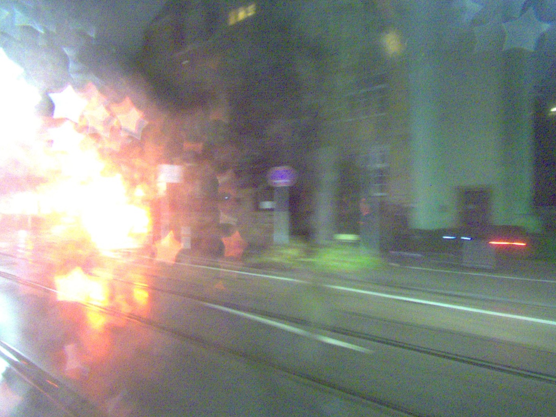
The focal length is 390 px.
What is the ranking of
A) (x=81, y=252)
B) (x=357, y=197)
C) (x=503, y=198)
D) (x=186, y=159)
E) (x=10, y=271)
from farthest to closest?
(x=186, y=159) → (x=503, y=198) → (x=357, y=197) → (x=81, y=252) → (x=10, y=271)

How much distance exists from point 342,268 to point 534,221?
19.3 meters

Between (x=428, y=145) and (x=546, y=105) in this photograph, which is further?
(x=546, y=105)

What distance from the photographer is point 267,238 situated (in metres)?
17.2

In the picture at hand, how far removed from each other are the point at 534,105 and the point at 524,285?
29654mm

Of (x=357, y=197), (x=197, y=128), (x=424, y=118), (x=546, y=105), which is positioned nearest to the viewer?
(x=357, y=197)

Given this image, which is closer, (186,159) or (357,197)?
(357,197)

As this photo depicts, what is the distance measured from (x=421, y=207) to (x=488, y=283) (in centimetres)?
1196

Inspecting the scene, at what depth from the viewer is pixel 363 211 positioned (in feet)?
47.1

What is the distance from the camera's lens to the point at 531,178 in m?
28.8

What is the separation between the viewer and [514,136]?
24342mm

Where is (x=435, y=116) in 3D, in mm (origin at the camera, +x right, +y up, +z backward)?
(8819, 5032, -22796)

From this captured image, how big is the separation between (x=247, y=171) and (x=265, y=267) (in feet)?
16.3

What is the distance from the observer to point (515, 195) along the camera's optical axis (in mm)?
24327

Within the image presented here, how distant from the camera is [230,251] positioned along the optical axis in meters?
15.9

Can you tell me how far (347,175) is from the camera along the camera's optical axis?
14.2 metres

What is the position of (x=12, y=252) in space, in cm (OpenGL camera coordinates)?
(-1064, -172, -1502)

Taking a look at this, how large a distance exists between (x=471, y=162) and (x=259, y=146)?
1413cm

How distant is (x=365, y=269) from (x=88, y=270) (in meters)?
8.30

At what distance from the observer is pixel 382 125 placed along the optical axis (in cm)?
2027

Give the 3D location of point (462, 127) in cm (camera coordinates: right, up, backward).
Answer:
(1062, 456, -2366)

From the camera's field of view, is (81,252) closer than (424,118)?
Yes

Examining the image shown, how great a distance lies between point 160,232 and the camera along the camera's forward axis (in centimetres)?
1921
